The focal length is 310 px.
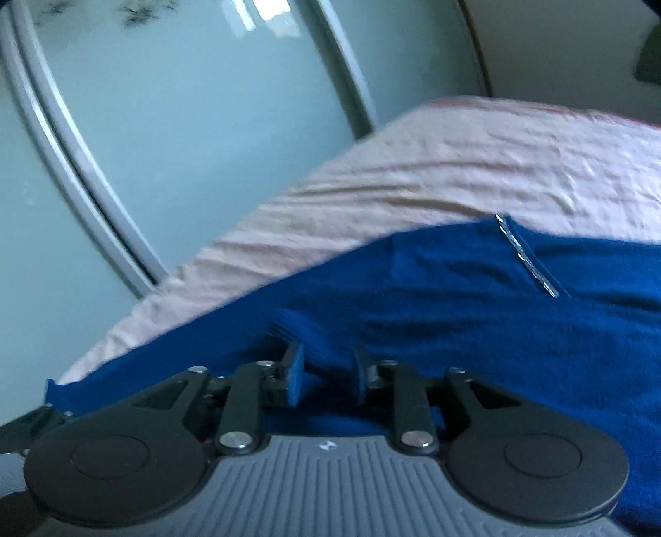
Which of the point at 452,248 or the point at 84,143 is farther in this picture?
the point at 84,143

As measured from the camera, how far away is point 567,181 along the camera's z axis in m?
0.23

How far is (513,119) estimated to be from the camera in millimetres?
377

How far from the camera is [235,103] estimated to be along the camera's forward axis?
0.64 metres

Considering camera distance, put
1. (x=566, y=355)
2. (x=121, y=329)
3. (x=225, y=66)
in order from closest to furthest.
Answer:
(x=566, y=355) < (x=121, y=329) < (x=225, y=66)

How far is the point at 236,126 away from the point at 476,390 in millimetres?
751

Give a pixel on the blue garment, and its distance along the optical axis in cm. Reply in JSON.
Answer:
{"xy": [454, 313], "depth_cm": 17.7}

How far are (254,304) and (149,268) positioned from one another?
0.52 metres

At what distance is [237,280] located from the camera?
0.30 m

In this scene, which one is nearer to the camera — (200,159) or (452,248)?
(452,248)

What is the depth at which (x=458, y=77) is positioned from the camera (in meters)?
1.00

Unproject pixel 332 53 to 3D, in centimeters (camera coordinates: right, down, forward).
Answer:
(1.1, -63.2, 71.0)

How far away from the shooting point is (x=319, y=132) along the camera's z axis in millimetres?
791

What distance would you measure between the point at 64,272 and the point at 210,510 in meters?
0.74

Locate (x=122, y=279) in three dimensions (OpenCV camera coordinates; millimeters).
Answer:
(-481, 5, 606)

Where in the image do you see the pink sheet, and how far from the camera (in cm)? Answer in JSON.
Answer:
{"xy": [474, 165], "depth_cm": 30.8}

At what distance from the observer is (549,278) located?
165 millimetres

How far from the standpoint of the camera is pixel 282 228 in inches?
13.76

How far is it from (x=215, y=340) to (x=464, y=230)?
0.723ft
